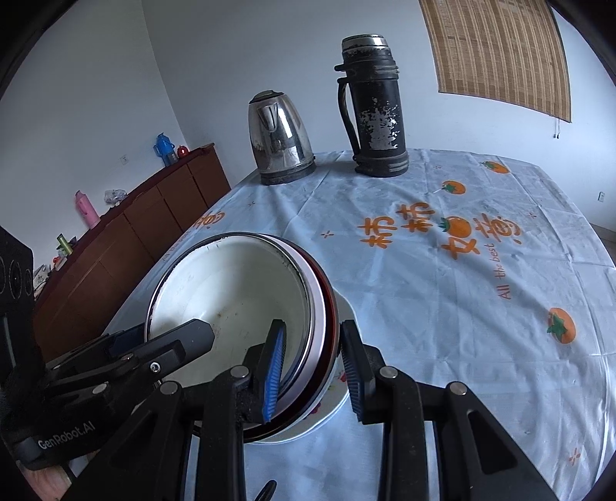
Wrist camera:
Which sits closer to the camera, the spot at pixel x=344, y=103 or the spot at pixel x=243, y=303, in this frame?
The spot at pixel x=243, y=303.
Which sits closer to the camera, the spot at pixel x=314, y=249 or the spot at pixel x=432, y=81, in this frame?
The spot at pixel x=314, y=249.
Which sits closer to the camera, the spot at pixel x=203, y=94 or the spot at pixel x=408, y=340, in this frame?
The spot at pixel x=408, y=340.
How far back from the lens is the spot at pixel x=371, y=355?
3.5 inches.
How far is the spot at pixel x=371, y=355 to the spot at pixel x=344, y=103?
21.0 inches.
